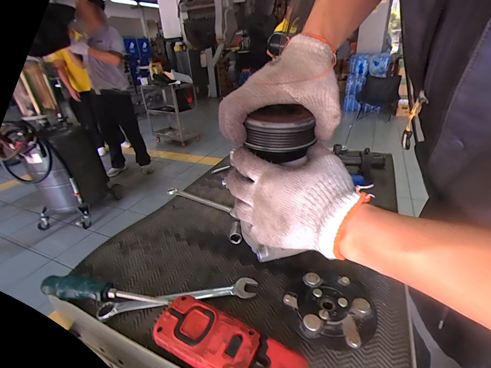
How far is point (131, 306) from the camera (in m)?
0.323
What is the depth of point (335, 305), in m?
0.288
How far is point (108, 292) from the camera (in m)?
0.316
